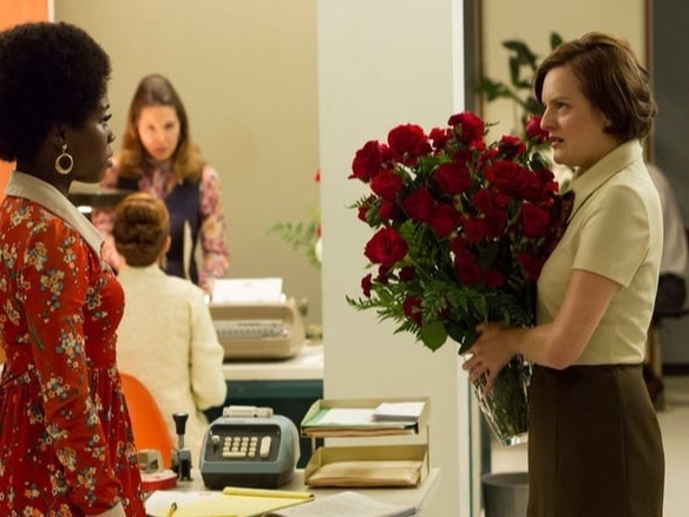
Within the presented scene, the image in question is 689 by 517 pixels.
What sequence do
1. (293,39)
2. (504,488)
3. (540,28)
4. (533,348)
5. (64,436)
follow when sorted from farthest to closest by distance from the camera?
(540,28)
(293,39)
(504,488)
(533,348)
(64,436)

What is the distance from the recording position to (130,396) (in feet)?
24.2

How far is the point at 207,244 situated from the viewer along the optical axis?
996 cm

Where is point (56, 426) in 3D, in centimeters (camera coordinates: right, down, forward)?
(-46, 27, 353)

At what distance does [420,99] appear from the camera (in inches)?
260

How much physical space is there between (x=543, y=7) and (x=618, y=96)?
11460 millimetres

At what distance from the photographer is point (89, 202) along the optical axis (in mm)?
8573

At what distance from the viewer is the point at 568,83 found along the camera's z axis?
4539mm

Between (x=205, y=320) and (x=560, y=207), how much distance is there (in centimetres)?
326

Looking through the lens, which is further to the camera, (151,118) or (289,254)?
(289,254)

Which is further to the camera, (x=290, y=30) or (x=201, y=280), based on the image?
(x=290, y=30)

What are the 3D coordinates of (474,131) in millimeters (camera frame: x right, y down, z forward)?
(264, -257, 4536)

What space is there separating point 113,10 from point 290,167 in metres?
1.35

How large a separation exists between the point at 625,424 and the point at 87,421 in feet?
4.34

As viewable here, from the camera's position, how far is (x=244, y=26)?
12.5m

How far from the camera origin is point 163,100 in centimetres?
977

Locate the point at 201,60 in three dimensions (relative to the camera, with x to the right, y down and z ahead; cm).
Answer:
(-81, -112, 1262)

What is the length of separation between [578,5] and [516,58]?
0.59 m

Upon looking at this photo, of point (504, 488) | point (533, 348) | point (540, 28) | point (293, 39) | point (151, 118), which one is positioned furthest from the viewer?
point (540, 28)

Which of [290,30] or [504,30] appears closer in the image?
[290,30]

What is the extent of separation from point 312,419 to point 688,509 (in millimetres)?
5979

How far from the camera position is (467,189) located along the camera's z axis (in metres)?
4.48

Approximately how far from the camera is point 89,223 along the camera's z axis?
3.76 meters
